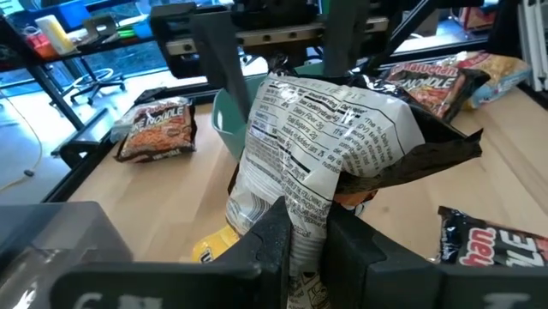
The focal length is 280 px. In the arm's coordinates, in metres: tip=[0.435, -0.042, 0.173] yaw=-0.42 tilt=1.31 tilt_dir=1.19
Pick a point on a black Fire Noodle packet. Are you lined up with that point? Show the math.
Black Fire Noodle packet: at (325, 136)
Spot straight below the gripper: (302, 205)
Gap right in the image: about 0.014 m
Gap up in the image: about 0.014 m
Image right, in the arm's axes = (cos(yaw), sin(yaw)) = (cos(-0.42), sin(-0.42)) = (0.913, -0.408)
Image up, in the arm's axes = (-sin(yaw), cos(yaw)) = (0.408, 0.913)
Move = gap right * image right + gap up * image up = 0.014 * (0.913, -0.408) + 0.014 * (0.408, 0.913) = (0.018, 0.007) m
Goal = tip + move = (0.435, -0.042) + (0.018, 0.007) = (0.453, -0.035) m
Length of the move = sqrt(0.018^2 + 0.007^2) = 0.019 m
Lined up (within 0.02 m)? 0.019 < 0.02, so yes
